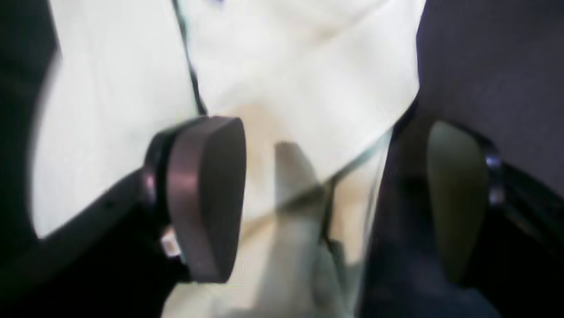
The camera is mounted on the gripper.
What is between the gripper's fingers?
Some pale cloth is between the gripper's fingers.
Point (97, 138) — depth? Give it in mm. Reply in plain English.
It's roughly 226mm from the lens.
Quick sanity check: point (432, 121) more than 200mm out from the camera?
no
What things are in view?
Pale cloth, two dark gripper fingers, dark surface
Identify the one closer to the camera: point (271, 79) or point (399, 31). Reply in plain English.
Point (399, 31) is the nearer one.
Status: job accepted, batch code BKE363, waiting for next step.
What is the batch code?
The batch code is BKE363.
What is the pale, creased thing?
A piece of cloth
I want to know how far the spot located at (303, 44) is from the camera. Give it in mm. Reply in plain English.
Looks like 191mm.
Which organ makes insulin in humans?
The pancreas
